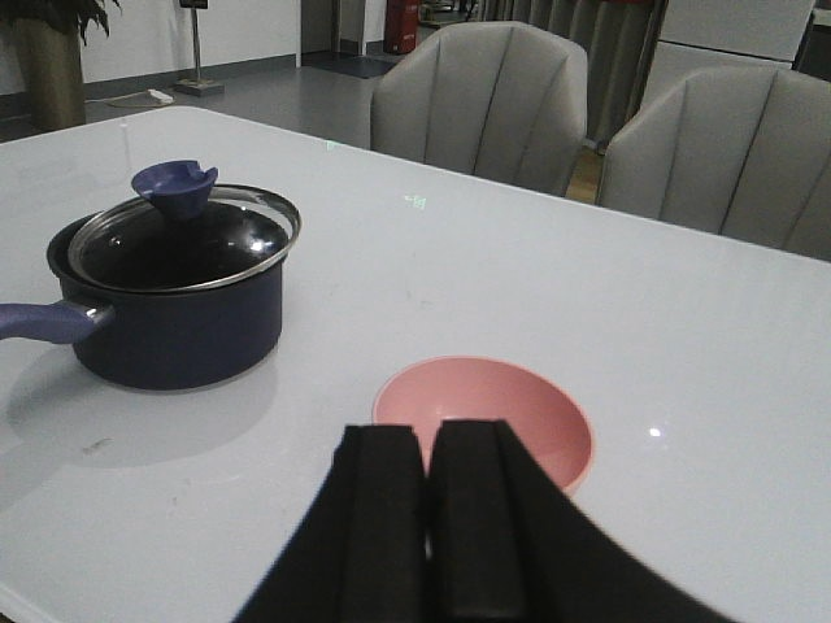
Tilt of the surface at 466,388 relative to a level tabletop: 60 deg
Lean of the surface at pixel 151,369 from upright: 5 deg
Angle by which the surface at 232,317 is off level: 85 deg
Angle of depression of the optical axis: 31 deg
